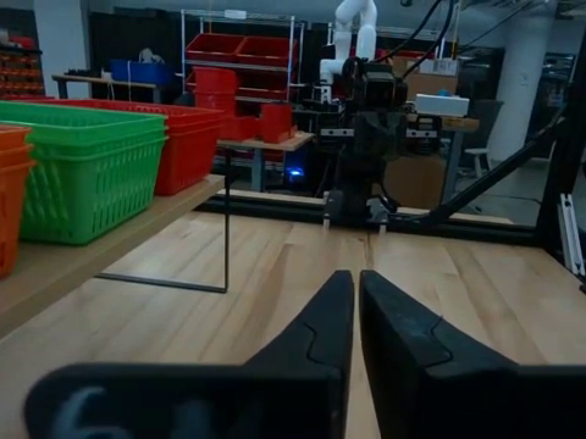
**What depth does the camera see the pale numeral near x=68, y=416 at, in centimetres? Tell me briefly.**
The distance from the camera to the pale numeral near x=68, y=416 is 3.6 centimetres.

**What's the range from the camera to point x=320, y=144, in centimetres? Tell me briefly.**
Measured from the camera, point x=320, y=144 is 59.6 centimetres away.

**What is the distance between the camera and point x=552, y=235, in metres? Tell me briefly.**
The distance between the lens and point x=552, y=235 is 0.721 metres.

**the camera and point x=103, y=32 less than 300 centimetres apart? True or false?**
False

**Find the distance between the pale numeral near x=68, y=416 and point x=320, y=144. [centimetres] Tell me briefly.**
The pale numeral near x=68, y=416 and point x=320, y=144 are 57.8 centimetres apart.

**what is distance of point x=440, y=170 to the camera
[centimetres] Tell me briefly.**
Point x=440, y=170 is at a depth of 255.1 centimetres.

